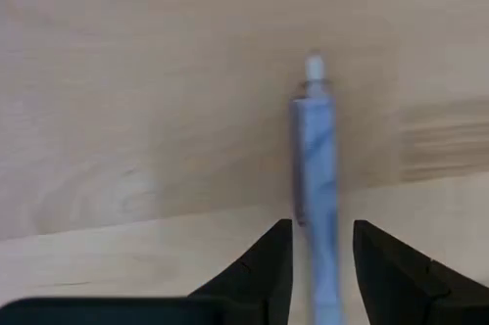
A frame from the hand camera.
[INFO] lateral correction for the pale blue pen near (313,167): Left by 0.003m.
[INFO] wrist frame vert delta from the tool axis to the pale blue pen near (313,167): Up by 0.021m.
